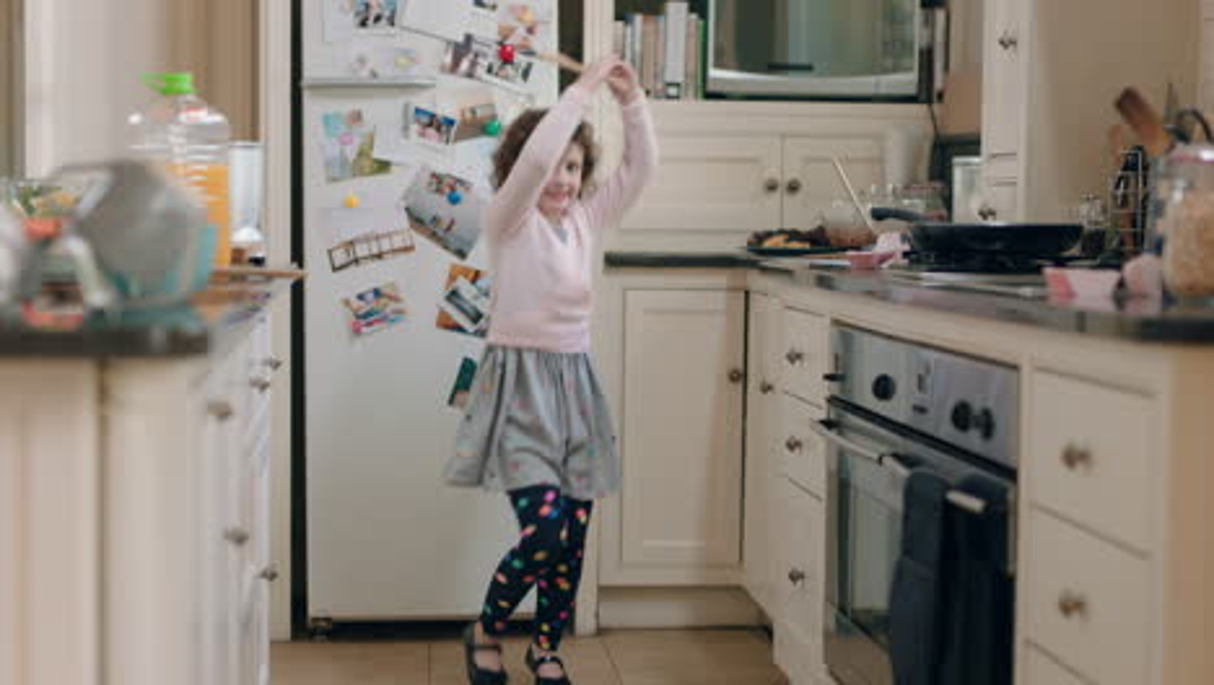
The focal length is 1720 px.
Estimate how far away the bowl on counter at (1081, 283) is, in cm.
222.1
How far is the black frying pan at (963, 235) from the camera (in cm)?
288.5
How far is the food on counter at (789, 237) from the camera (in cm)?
392.0
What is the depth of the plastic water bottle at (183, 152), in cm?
259.9
